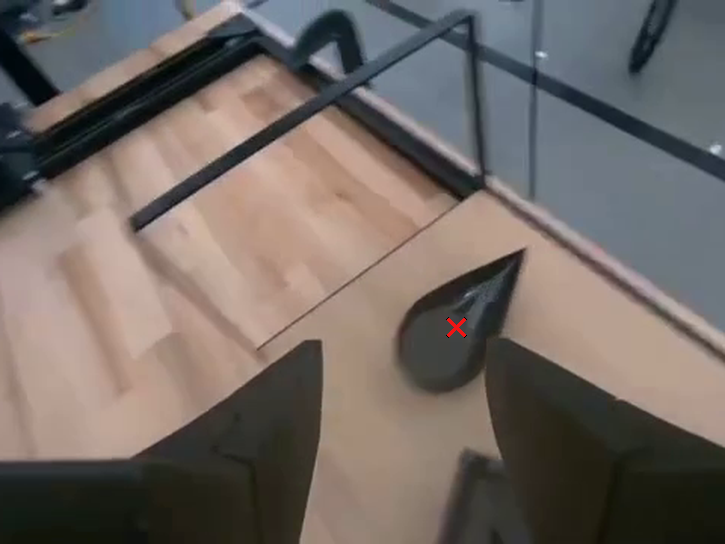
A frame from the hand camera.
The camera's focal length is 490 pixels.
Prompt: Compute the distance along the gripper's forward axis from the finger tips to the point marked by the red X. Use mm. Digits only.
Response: 157

